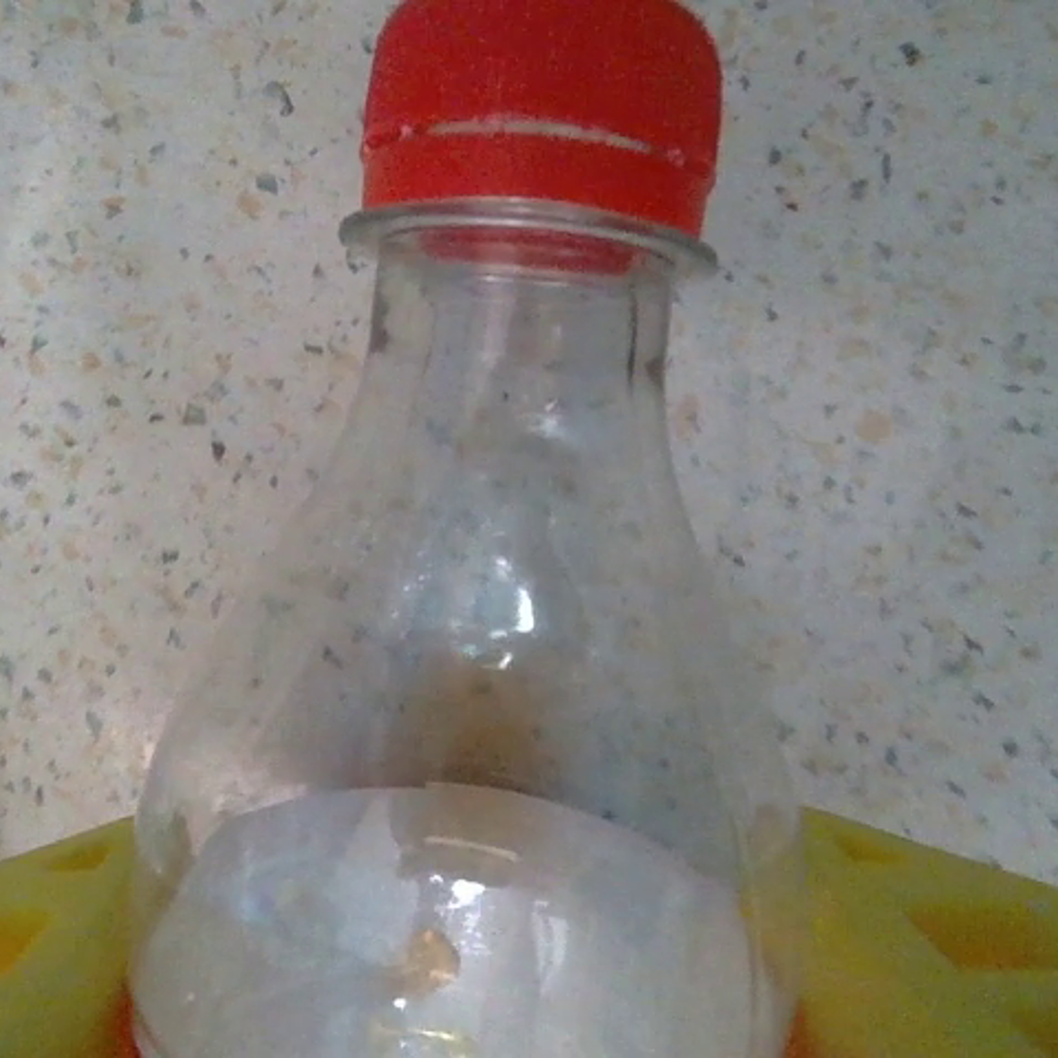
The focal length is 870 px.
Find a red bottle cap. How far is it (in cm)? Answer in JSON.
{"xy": [552, 100], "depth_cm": 6.5}
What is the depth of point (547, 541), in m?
0.07
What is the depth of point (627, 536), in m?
0.08
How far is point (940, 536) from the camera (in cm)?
11.3
